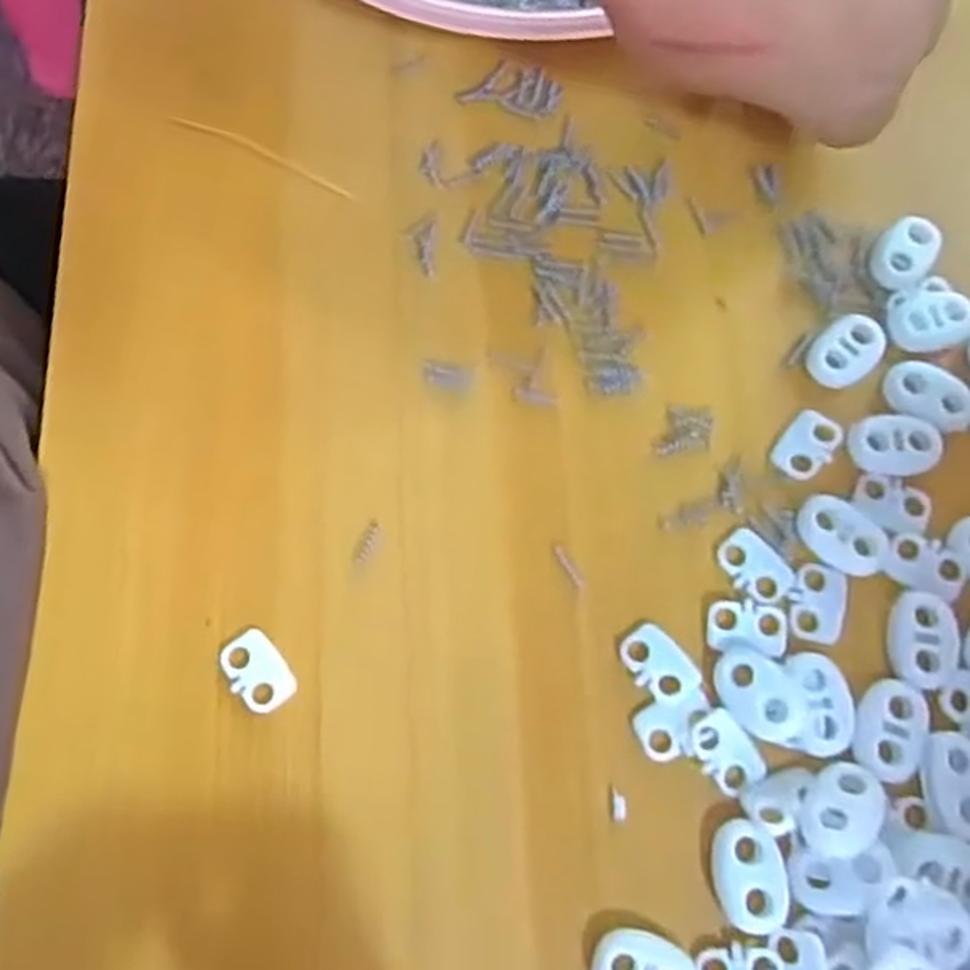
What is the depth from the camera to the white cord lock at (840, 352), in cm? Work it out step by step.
Edge pixels: (812, 380), (879, 324)
Real size across the line of sight ≈ 2.3 cm
Size in pixels = √((879 - 812)² + (380 - 324)²) = 87 px
Focal length ≈ 1030 px
Depth = focal length · real size / size in pixels = 1030 · 2.3 / 87 = 27.2 cm
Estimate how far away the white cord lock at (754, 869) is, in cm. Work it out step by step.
Edge pixels: (738, 818), (761, 936)
Real size across the line of sight ≈ 2.6 cm
Size in pixels = √((761 - 738)² + (936 - 818)²) = 120 px
Depth = focal length · real size / size in pixels = 1030 · 2.6 / 120 = 22.3 cm
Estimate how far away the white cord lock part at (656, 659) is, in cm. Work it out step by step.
Edge pixels: (631, 629), (699, 702)
Real size across the line of sight ≈ 2.3 cm
Size in pixels = √((699 - 631)² + (702 - 629)²) = 100 px
Depth = focal length · real size / size in pixels = 1030 · 2.3 / 100 = 23.7 cm
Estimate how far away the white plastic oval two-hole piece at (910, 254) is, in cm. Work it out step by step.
Edge pixels: (905, 217), (905, 288)
Real size across the line of sight ≈ 1.9 cm
Size in pixels = 288 - 217 = 71 px
Depth = focal length · real size / size in pixels = 1030 · 1.9 / 71 = 27.6 cm
